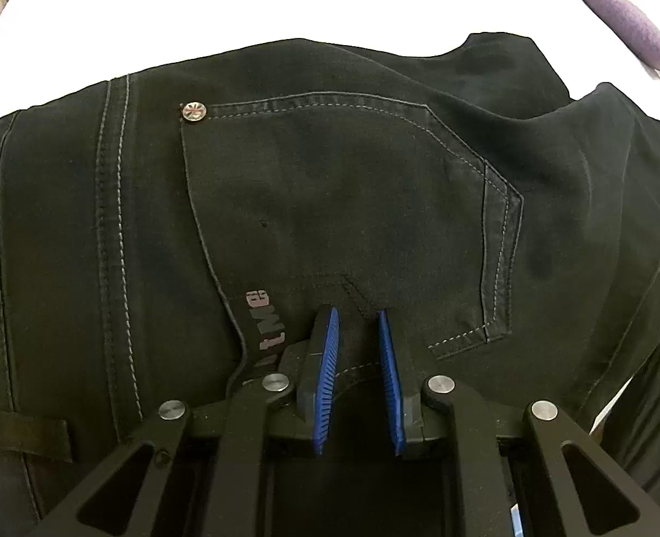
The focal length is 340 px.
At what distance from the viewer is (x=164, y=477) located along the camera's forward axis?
0.166 ft

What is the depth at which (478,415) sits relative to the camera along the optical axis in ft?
0.212

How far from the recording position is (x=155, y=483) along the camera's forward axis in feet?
0.160

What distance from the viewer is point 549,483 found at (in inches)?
1.72

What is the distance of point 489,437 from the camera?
58 mm

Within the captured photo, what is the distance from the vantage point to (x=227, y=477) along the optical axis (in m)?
0.051

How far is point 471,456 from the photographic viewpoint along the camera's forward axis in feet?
0.176
